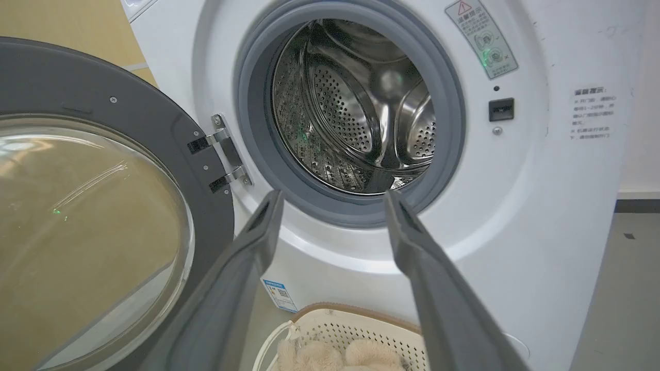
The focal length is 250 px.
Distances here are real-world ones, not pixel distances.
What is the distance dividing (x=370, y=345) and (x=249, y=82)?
0.507 m

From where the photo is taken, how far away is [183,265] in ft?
1.353

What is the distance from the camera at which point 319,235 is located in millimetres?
483

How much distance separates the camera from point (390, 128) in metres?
0.705

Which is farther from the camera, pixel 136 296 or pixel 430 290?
pixel 136 296

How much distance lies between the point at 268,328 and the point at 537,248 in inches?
25.29

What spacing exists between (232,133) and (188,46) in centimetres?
14.4

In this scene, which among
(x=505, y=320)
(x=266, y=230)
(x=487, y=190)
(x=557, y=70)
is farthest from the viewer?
(x=505, y=320)

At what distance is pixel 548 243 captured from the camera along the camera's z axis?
282 millimetres

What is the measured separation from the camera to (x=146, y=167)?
0.368 metres

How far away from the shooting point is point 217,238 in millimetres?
451

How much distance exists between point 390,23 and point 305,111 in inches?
20.03

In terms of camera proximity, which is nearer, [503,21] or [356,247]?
[503,21]

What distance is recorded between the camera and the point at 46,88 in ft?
0.935

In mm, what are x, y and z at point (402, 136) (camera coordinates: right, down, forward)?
(203, -128, 688)

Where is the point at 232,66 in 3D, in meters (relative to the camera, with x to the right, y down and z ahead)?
(-0.142, -0.176, 0.379)

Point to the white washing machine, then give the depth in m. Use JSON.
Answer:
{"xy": [515, 232], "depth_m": 0.293}

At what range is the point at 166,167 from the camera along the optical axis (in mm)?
385
